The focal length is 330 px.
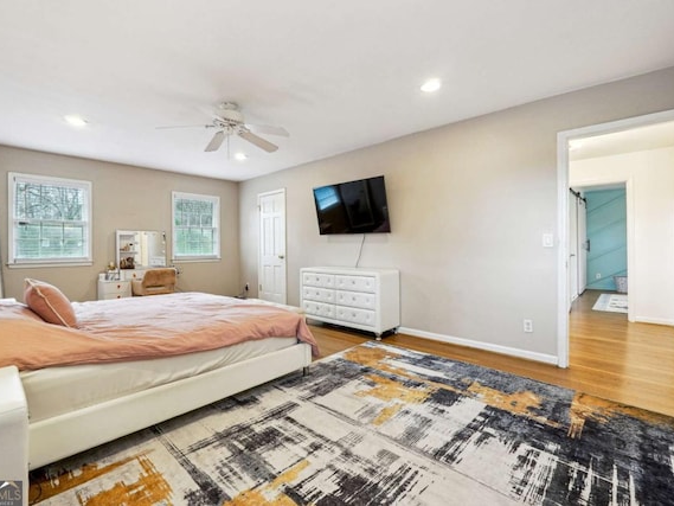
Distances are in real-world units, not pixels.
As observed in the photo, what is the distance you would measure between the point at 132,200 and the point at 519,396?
5773mm

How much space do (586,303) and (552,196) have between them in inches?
170

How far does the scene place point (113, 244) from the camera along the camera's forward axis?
199 inches

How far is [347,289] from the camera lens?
14.0ft

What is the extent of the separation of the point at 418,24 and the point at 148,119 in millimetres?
2802

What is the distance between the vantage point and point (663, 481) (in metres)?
1.63

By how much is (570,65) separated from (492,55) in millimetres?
691

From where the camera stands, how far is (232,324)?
7.66ft

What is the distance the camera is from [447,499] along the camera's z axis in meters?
1.50

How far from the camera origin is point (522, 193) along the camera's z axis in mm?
3323

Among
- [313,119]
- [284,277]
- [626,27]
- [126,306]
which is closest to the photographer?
[626,27]

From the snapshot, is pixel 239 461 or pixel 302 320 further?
pixel 302 320

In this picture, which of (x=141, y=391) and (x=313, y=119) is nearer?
(x=141, y=391)

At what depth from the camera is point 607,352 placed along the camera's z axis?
348cm

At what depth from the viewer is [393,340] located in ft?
13.1

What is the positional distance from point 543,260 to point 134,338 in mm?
3453

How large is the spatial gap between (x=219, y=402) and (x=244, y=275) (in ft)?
14.8

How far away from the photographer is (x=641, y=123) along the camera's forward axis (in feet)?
9.00

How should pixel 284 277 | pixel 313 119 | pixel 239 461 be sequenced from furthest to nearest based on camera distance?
1. pixel 284 277
2. pixel 313 119
3. pixel 239 461

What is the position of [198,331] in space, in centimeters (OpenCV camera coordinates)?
(-92, 52, 215)

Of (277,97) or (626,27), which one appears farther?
(277,97)

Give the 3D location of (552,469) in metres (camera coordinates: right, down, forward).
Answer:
(1.08, 1.09, 1.70)

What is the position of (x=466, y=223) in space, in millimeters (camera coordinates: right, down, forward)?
(1427, -328, 3720)
